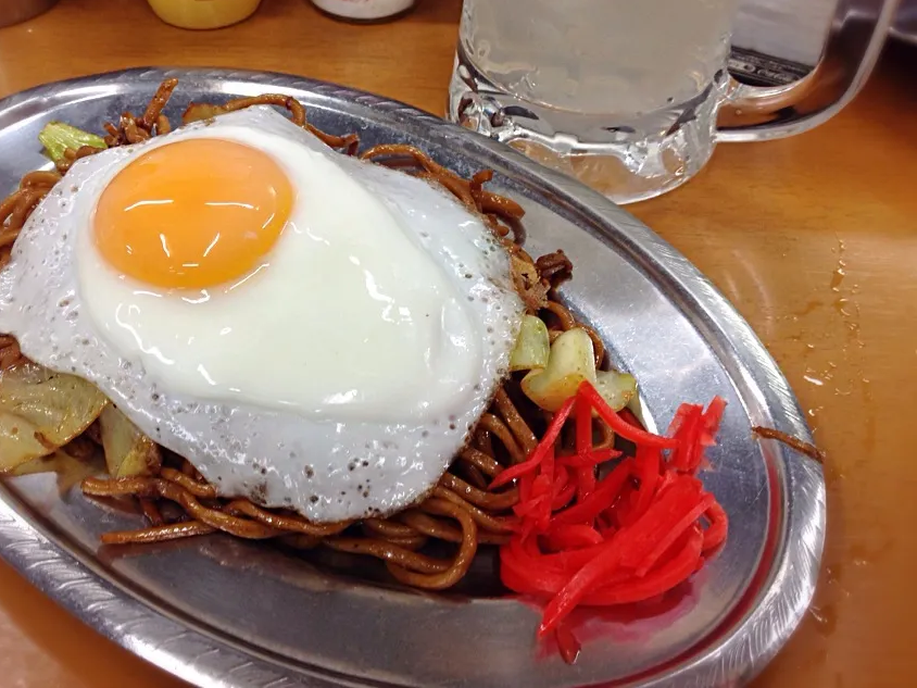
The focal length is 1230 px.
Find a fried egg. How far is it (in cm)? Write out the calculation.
Pixel: (268, 309)
Opposite edges: (21, 235), (499, 383)
Apparent size = √((499 - 21)² + (383 - 235)²) = 500 px
Physical size ≈ 10.4 cm
Depth = focal length · physical size / apparent size = 1230 · 10.4 / 500 = 25.6 cm
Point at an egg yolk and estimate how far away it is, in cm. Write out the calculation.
Pixel: (192, 213)
Opposite edges: (95, 237), (290, 189)
Apparent size = √((290 - 95)² + (237 - 189)²) = 201 px
Physical size ≈ 4.2 cm
Depth = focal length · physical size / apparent size = 1230 · 4.2 / 201 = 25.7 cm
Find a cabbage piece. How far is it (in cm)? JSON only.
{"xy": [36, 414], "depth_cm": 25.5}
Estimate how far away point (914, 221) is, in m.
0.342
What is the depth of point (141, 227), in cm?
25.7
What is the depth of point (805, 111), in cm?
32.8
